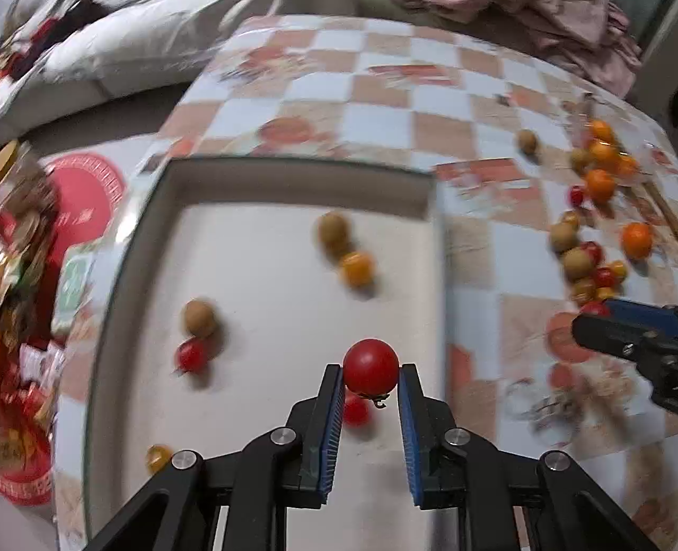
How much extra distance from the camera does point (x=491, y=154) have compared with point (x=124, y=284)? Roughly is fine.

I'd say 3 inches.

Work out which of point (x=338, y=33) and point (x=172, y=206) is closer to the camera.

I'd say point (x=172, y=206).

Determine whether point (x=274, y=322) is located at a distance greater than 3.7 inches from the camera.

Yes

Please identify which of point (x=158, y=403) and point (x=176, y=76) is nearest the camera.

Point (x=158, y=403) is in front.

